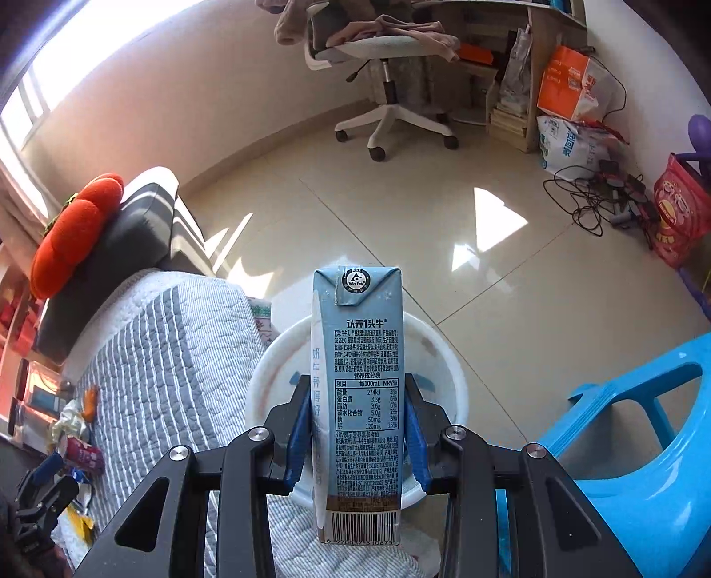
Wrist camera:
Operator: How far is the spot at pixel (372, 109) to the spot at pixel (529, 141) in inches? Answer in JSON.
Robot: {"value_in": 37.7}
Operator: Depth of the spot at pixel (189, 171) from the viewer in inches? Answer in JSON.
Robot: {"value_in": 46.3}
Operator: Checking: how far is the spot at pixel (372, 109) from my camera right now in inches? Answer in JSON.
Robot: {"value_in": 52.3}
